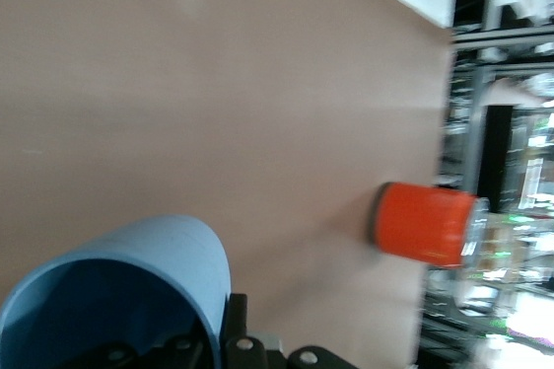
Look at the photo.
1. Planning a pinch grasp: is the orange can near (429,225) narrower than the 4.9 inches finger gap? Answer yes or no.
no
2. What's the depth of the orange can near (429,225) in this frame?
~81.6 centimeters
